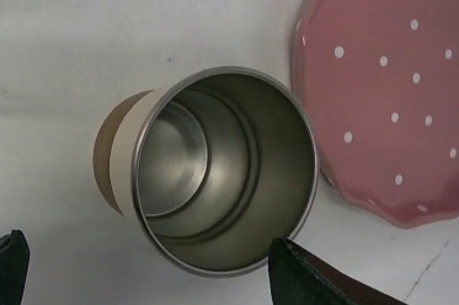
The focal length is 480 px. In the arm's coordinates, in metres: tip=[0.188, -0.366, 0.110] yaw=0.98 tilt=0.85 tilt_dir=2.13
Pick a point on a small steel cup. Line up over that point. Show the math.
Small steel cup: pixel (207, 160)
Going straight down, the gripper lands at: (70, 201)
Gap right in the image ≈ 0.072 m
Gap up in the image ≈ 0.019 m
Image right, in the arm's axes = (cos(yaw), sin(yaw)) = (cos(0.98), sin(0.98)) = (0.557, 0.830)
Image up, in the arm's axes = (-sin(yaw), cos(yaw)) = (-0.830, 0.557)
Move = gap right × image right + gap up × image up = 0.072 × (0.557, 0.830) + 0.019 × (-0.830, 0.557) = (0.024, 0.070) m
Goal = tip + move = (0.188, -0.366) + (0.024, 0.070) = (0.212, -0.296) m
Length of the move = √(0.024² + 0.070²) = 0.074 m
Lined up to begin with (within 0.02 m)? 0.074 ≥ 0.02, so no
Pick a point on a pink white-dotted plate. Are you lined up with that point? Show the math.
Pink white-dotted plate: pixel (417, 35)
Going straight down, the gripper lands at: (70, 201)
Gap right in the image ≈ 0.214 m
Gap up in the image ≈ 0.096 m
Image right, in the arm's axes = (cos(yaw), sin(yaw)) = (cos(0.98), sin(0.98)) = (0.557, 0.830)
Image up, in the arm's axes = (-sin(yaw), cos(yaw)) = (-0.830, 0.557)
Move = gap right × image right + gap up × image up = 0.214 × (0.557, 0.830) + 0.096 × (-0.830, 0.557) = (0.040, 0.231) m
Goal = tip + move = (0.188, -0.366) + (0.040, 0.231) = (0.228, -0.135) m
Length of the move = √(0.040² + 0.231²) = 0.234 m
Lined up (within 0.02 m)? 0.234 ≥ 0.02, so no
